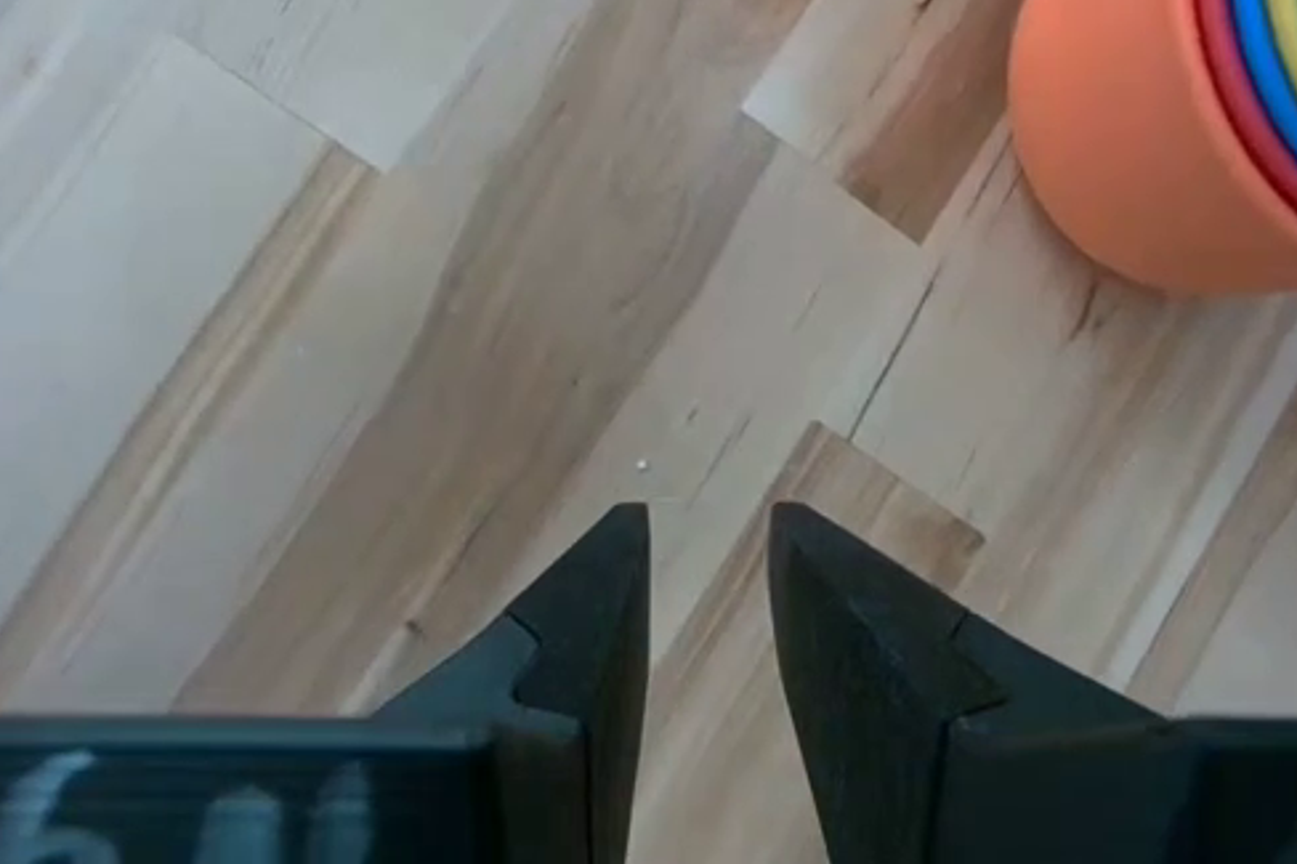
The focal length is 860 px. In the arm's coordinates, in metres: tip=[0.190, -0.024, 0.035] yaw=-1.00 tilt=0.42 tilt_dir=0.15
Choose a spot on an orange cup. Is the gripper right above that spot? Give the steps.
Orange cup: pixel (1152, 187)
Where the gripper would land: (650, 508)
Error right in the picture ≈ 0.072 m
Error up in the picture ≈ 0.053 m
Picture right, in the arm's axes = (cos(yaw), sin(yaw)) = (cos(-1.00), sin(-1.00)) = (0.540, -0.841)
Picture up, in the arm's axes = (-sin(yaw), cos(yaw)) = (0.841, 0.540)
Move = error right × picture right + error up × picture up = 0.072 × (0.540, -0.841) + 0.053 × (0.841, 0.540) = (0.083, -0.032) m
Target = tip + move = (0.190, -0.024) + (0.083, -0.032) = (0.273, -0.056) m
Distance to move = √(0.083² + (-0.032)²) = 0.089 m
Lined up (within 0.02 m)? 0.089 ≥ 0.02, so no
